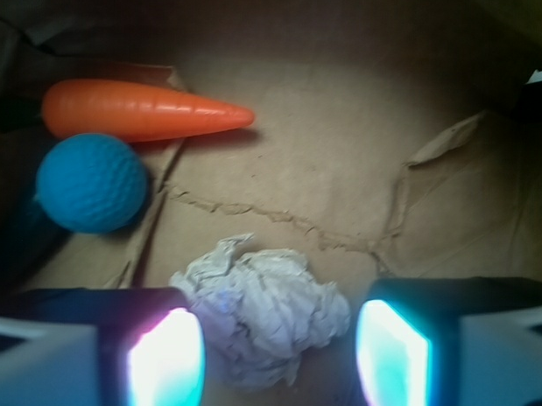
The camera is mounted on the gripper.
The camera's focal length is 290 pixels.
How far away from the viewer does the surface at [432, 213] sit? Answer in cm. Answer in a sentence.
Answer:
The depth is 11.4 cm.
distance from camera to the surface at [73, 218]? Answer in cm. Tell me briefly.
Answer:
Roughly 9.9 cm.
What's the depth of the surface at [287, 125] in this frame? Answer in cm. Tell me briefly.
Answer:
Roughly 13.0 cm from the viewpoint.
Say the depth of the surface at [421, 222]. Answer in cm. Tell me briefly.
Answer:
Depth: 11.4 cm.
